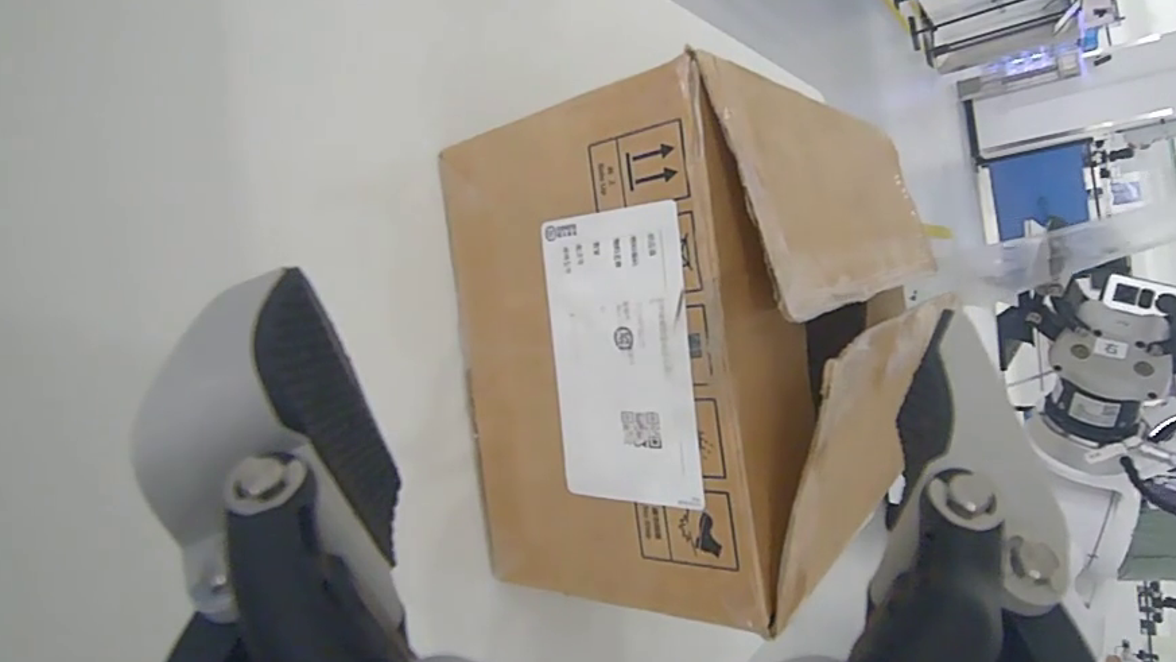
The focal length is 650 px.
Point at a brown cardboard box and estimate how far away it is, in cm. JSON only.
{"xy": [792, 217], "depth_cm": 29.4}
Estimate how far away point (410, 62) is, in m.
0.34
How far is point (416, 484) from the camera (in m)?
0.32
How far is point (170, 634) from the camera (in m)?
0.23
